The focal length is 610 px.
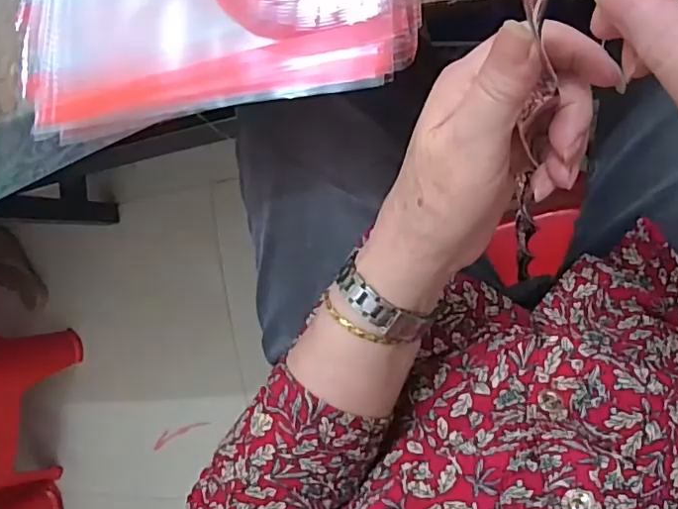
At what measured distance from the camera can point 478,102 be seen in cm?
22.3

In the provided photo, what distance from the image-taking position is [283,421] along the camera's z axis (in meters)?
0.304

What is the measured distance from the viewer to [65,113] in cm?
33.7

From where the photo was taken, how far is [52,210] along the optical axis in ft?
3.713

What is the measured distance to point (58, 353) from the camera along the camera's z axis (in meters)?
1.154

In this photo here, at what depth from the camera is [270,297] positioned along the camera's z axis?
436mm

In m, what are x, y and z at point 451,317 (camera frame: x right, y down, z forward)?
(0.071, 0.041, 0.385)

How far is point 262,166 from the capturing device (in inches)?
16.28

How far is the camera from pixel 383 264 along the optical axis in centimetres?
27.0

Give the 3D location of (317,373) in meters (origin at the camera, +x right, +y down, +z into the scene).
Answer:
(-0.011, 0.058, 0.295)

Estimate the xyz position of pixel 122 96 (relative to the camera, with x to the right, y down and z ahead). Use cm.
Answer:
(-12.7, -8.7, 32.7)

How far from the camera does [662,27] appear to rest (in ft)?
0.496
